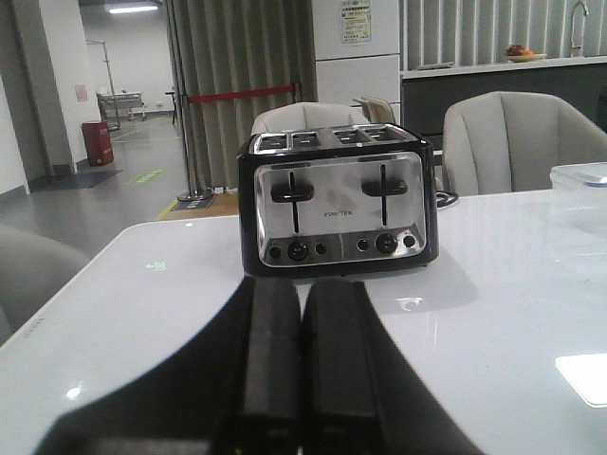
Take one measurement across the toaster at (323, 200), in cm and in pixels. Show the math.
Physical size ≈ 25.1 cm
Edge pixels: (239, 207), (434, 193)
Size in pixels = √((434 − 239)² + (207 − 193)²) = 196 px
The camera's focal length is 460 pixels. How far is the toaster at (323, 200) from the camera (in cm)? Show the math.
Distance from the camera = focal length × physical size ÷ size in pixels = 460 × 25.1 ÷ 196 = 58.9 cm
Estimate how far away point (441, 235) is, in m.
0.750
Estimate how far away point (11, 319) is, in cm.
69.3
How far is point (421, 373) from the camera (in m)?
0.422
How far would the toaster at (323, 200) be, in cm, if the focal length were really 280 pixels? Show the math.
Distance from the camera = focal length × physical size ÷ size in pixels = 280 × 25.1 ÷ 196 = 35.9 cm
